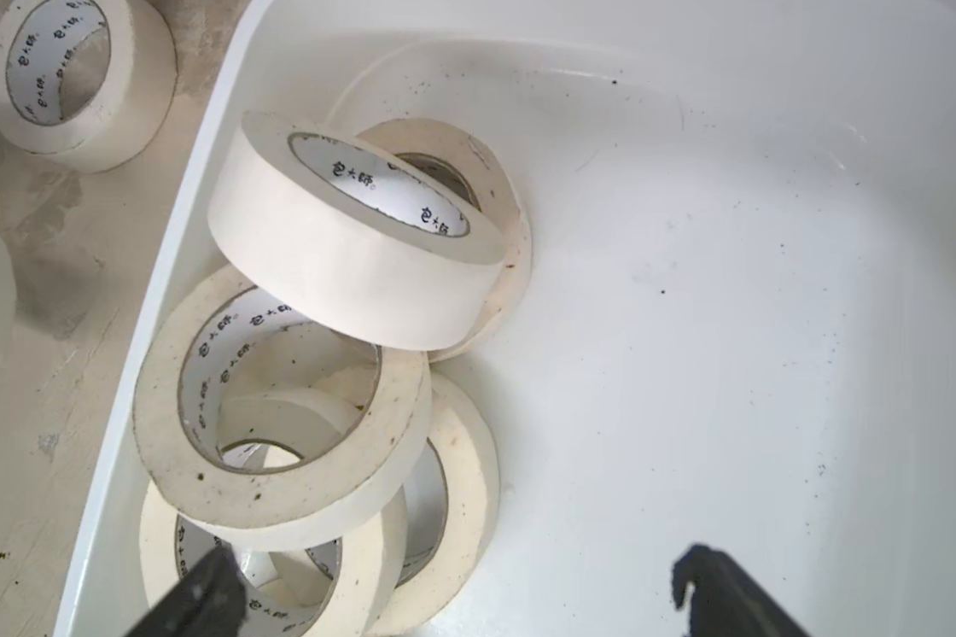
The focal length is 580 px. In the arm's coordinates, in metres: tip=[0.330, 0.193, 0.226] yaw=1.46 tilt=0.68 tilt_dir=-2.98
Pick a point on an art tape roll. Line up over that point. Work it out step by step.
Art tape roll: at (329, 220)
Where the gripper would land: (555, 446)
Gap right in the image ≈ -0.061 m
Gap up in the image ≈ 0.079 m
Image right, in the arm's axes = (cos(yaw), sin(yaw)) = (cos(1.46), sin(1.46)) = (0.111, 0.994)
Image up, in the arm's axes = (-sin(yaw), cos(yaw)) = (-0.994, 0.111)
Move = gap right · image right + gap up · image up = -0.061 · (0.111, 0.994) + 0.079 · (-0.994, 0.111) = (-0.085, -0.052) m
New position = tip + move = (0.330, 0.193) + (-0.085, -0.052) = (0.245, 0.141) m
Distance to move = √((-0.085)² + (-0.052)²) = 0.100 m
Lined up already (within 0.02 m)? 0.100 ≥ 0.02, so no
